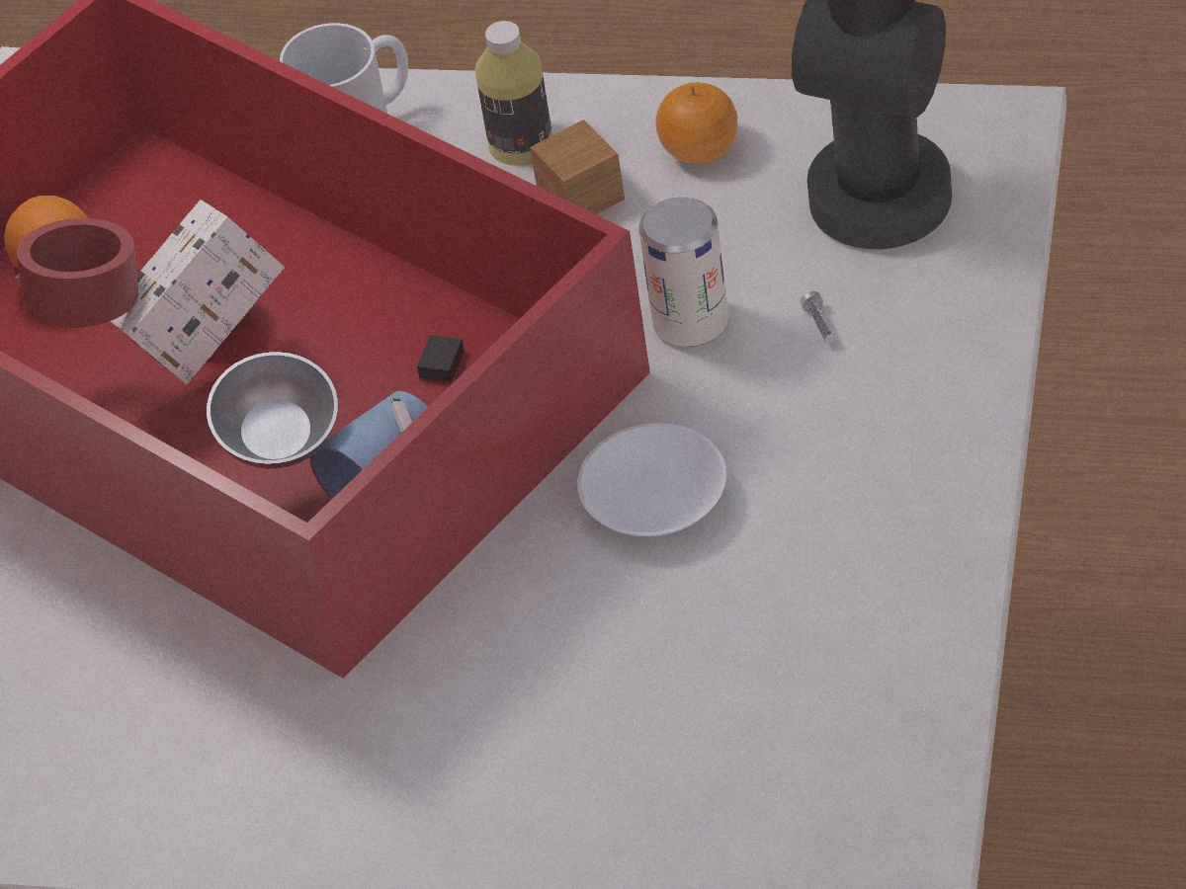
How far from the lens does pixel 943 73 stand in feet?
15.121

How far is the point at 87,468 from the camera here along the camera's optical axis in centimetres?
318.7

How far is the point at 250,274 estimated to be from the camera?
3.285 meters

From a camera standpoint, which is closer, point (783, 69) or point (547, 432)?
point (547, 432)

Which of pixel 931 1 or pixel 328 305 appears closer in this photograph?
pixel 328 305

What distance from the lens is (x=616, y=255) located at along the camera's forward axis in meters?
3.193

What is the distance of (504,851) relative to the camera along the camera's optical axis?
9.826ft

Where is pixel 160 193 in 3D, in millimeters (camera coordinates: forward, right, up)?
(3533, -392, 228)

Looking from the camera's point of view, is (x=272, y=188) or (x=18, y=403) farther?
(x=272, y=188)

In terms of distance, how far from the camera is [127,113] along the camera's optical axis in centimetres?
356.8

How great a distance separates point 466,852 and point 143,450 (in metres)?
0.415

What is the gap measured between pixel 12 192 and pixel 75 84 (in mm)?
112

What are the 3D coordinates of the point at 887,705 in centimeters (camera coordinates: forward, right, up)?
(305.0, 23.0, -20.4)

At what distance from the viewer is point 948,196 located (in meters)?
3.393

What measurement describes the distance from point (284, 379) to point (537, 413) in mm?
214

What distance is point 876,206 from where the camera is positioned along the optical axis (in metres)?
3.374

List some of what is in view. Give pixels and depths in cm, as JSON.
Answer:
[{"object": "can", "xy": [684, 272], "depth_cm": 326.2}]

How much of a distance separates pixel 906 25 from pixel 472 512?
54.4cm
